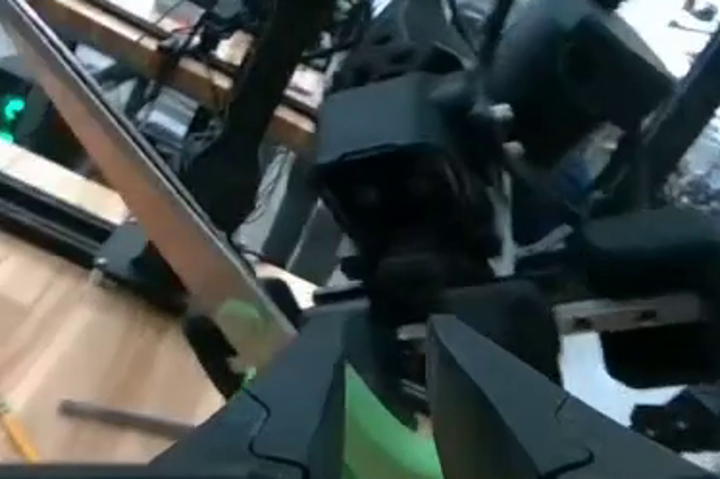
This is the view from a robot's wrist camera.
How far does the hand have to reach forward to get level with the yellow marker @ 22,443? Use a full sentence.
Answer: Counting only the direction the gripper points, the yellow marker @ 22,443 is ahead of the jaw tips by 242 mm.
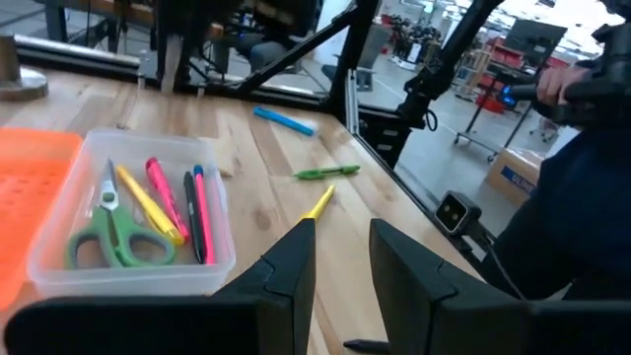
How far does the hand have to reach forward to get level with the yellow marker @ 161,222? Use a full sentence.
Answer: Counting only the direction the gripper points, the yellow marker @ 161,222 is ahead of the jaw tips by 167 mm.
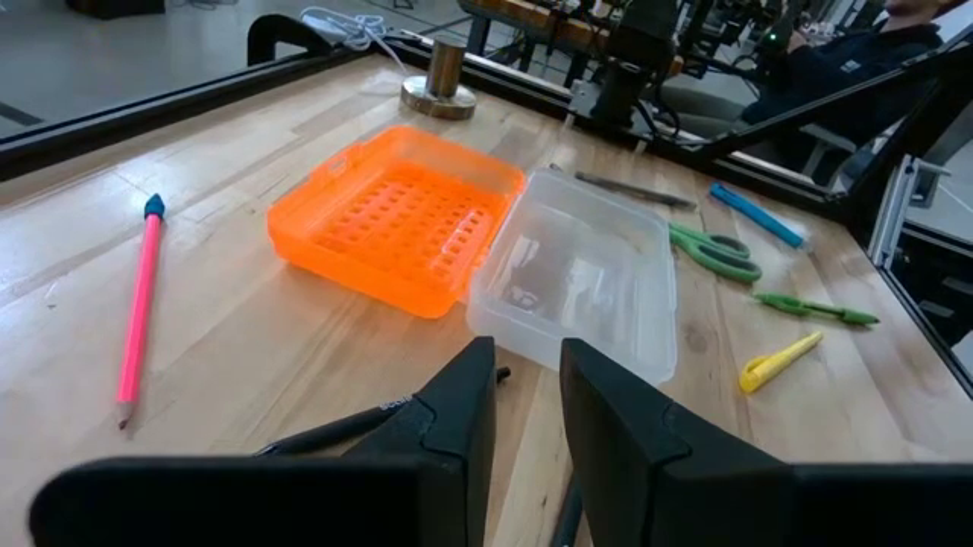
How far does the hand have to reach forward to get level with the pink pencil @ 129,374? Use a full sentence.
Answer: Counting only the direction the gripper points, the pink pencil @ 129,374 is ahead of the jaw tips by 100 mm.
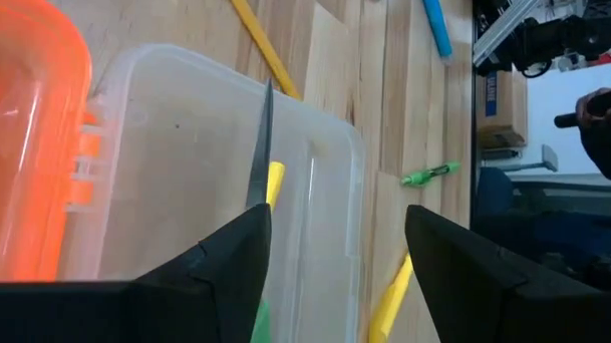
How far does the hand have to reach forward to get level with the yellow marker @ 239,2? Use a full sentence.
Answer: Counting only the direction the gripper points, the yellow marker @ 239,2 is ahead of the jaw tips by 95 mm.
